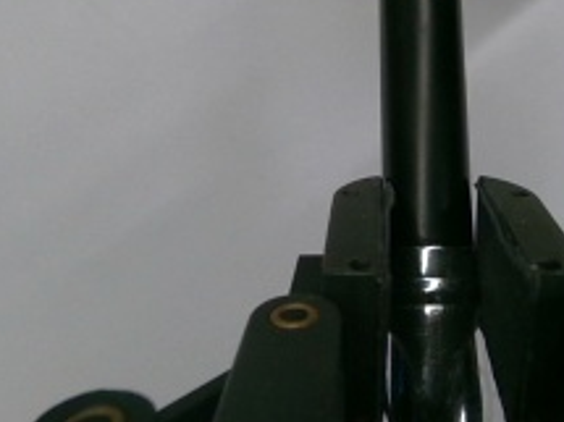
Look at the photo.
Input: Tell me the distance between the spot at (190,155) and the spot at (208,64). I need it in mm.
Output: They're about 36 mm apart.
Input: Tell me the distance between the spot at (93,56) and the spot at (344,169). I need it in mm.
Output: They're about 101 mm apart.
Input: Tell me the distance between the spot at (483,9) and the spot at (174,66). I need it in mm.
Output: They're about 114 mm apart.
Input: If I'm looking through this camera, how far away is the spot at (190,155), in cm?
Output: I'd estimate 19.6 cm.
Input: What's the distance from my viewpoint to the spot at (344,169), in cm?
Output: 18.5 cm from the camera.
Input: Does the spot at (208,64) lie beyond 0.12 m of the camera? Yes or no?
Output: Yes.
